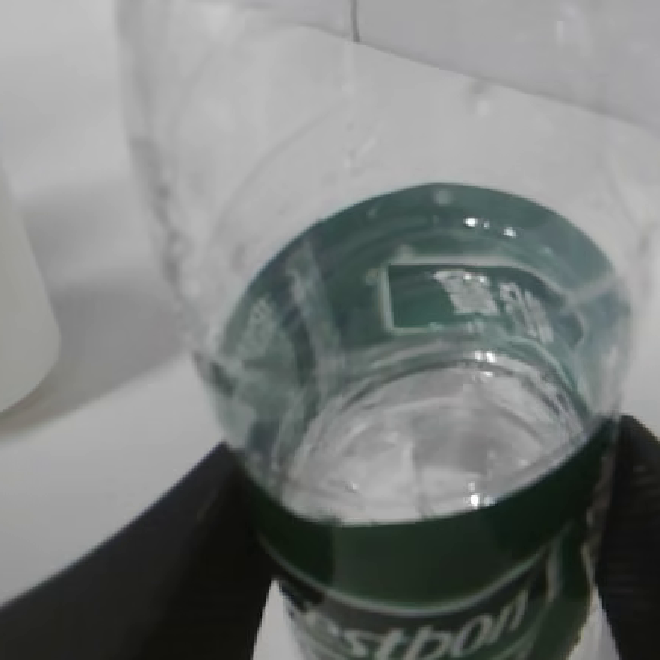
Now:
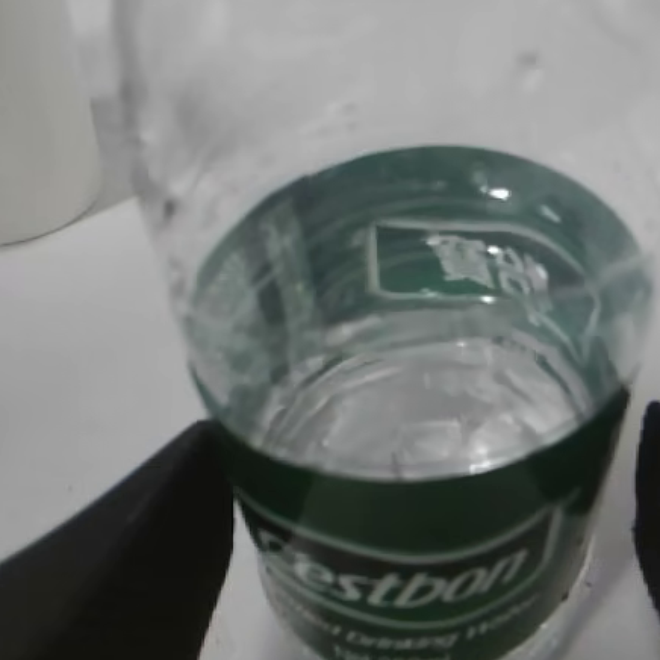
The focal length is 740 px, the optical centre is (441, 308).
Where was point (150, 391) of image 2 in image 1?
hidden
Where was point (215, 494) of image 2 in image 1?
on the gripper
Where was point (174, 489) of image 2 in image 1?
on the gripper
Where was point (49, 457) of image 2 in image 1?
hidden
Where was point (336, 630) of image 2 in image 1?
on the gripper
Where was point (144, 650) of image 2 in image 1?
on the gripper
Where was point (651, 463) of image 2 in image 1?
on the gripper
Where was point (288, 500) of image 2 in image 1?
on the gripper
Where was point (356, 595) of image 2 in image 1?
on the gripper
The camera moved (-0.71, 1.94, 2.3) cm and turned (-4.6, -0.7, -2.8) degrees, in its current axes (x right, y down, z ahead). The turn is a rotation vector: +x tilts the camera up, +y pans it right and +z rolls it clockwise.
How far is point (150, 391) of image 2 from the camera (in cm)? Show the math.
Same point in image 1: hidden, so can't triangulate
Depth ≈ 18.7 cm
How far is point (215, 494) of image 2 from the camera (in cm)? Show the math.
Same point in image 1: it moves with the camera, so can't triangulate
Depth ≈ 11.1 cm
